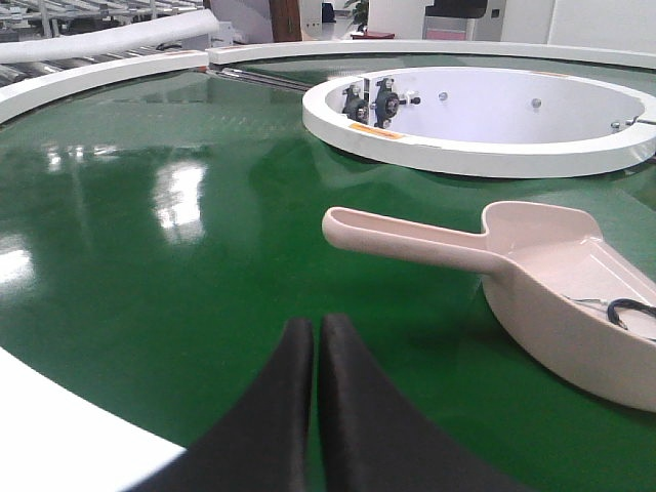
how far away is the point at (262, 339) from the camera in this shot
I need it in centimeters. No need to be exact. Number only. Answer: 36
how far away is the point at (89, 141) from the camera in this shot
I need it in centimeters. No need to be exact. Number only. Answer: 76
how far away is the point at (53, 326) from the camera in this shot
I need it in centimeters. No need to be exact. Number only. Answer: 37
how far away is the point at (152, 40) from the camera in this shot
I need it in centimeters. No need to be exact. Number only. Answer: 167
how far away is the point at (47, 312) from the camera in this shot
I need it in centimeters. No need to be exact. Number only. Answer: 38
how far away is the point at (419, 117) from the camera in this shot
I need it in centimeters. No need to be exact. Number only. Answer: 114
